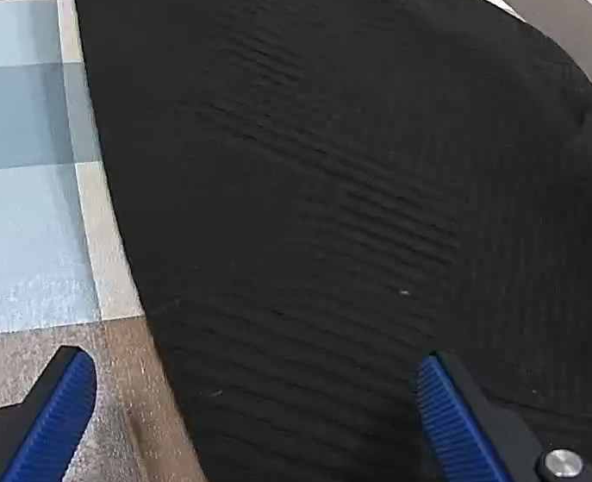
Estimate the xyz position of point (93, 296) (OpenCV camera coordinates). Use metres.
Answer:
(-0.062, 0.018, 0.155)

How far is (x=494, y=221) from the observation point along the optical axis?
182 millimetres

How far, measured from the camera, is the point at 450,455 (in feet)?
0.32

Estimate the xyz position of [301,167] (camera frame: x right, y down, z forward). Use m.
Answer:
(0.002, -0.024, 0.171)

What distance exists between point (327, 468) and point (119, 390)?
0.203 ft

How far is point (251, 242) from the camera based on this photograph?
15.2cm

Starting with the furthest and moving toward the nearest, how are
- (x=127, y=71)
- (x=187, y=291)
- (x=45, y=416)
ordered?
1. (x=127, y=71)
2. (x=187, y=291)
3. (x=45, y=416)

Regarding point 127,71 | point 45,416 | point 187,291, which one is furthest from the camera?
point 127,71

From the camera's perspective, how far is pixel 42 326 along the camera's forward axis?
0.470 feet

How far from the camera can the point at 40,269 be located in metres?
0.15

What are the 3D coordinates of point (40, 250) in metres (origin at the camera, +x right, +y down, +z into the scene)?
(-0.083, 0.004, 0.158)

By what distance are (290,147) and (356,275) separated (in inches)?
1.95

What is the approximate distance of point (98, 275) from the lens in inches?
6.33

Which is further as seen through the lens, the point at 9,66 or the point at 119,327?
the point at 9,66

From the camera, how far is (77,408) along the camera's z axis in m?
0.10

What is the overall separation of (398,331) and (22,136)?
6.11 inches

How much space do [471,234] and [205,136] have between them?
9.6 centimetres

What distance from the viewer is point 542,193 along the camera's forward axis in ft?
0.64

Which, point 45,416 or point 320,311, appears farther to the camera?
point 320,311

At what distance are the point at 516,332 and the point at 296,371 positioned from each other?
0.252 ft

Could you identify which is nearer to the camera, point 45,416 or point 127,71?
point 45,416

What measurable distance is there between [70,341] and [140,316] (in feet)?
0.08

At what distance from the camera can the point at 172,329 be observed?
14.0 cm
